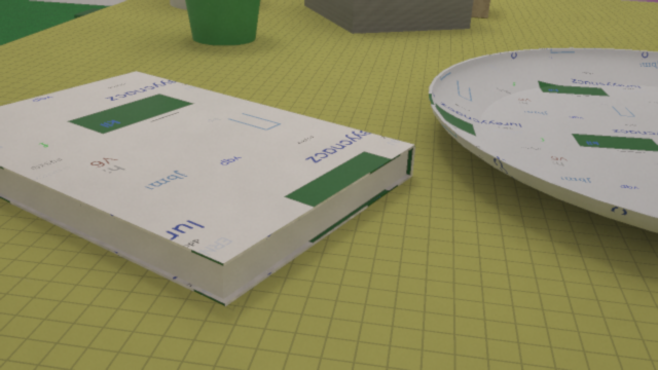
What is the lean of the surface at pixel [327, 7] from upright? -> Approximately 0 deg
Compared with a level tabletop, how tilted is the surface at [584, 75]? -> Approximately 21 deg
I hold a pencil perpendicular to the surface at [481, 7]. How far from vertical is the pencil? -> Approximately 90 deg
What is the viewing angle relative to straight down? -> Approximately 65 deg
